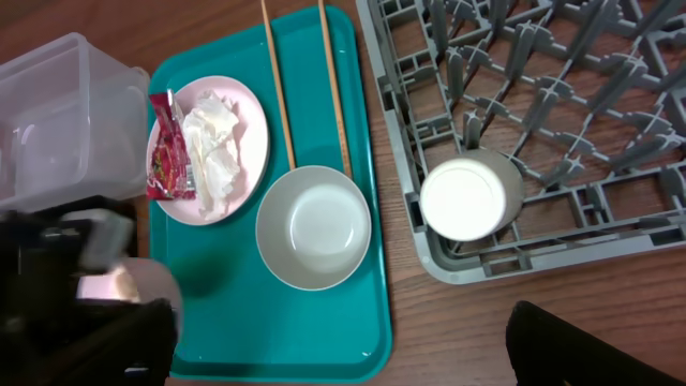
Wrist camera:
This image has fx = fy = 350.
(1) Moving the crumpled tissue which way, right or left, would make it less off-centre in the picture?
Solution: Right
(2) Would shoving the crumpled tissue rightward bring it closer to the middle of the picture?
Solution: Yes
